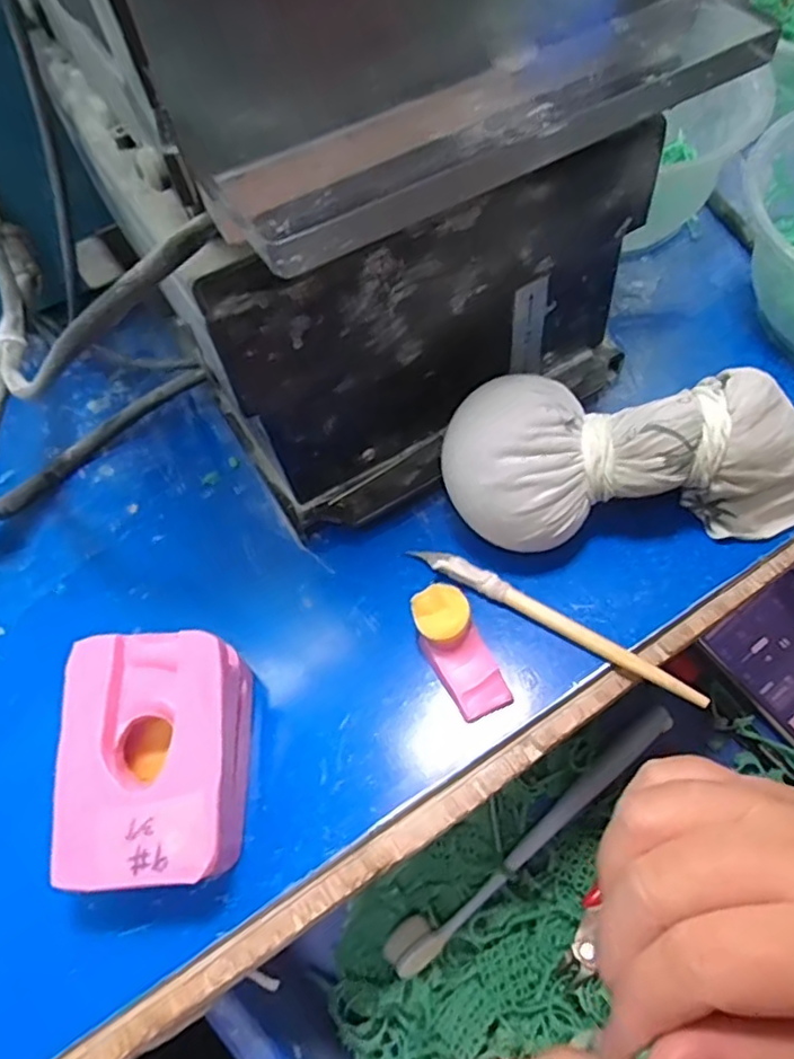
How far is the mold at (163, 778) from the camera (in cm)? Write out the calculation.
Edge pixels: (150, 633), (150, 888)
True size across the view ≈ 7.9 cm
Size in the image = 888 - 633 = 255 px
Focal length ≈ 700 px
Depth = focal length · true size / size in the image = 700 · 7.9 / 255 = 21.7 cm
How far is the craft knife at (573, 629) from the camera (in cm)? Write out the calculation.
Edge pixels: (423, 552), (710, 704)
True size across the view ≈ 11.9 cm
Size in the image = √((710 - 423)² + (704 - 552)²) = 325 px
Depth = focal length · true size / size in the image = 700 · 11.9 / 325 = 25.6 cm
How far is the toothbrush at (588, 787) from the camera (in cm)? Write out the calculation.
Edge pixels: (392, 966), (658, 706)
True size across the view ≈ 18.4 cm
Size in the image = √((658 - 392)² + (966 - 706)²) = 372 px
Depth = focal length · true size / size in the image = 700 · 18.4 / 372 = 34.6 cm
